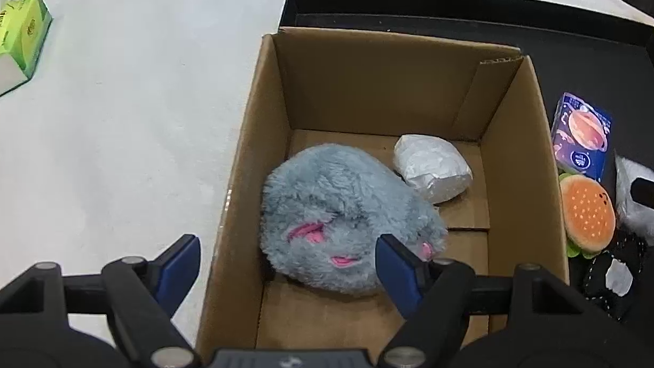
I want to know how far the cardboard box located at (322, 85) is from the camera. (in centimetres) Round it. 25
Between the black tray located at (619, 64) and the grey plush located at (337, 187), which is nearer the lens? grey plush
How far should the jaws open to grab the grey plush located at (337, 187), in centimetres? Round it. 8
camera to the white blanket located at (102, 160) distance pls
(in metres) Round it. 0.32
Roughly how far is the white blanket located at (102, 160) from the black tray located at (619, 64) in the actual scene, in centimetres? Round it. 51
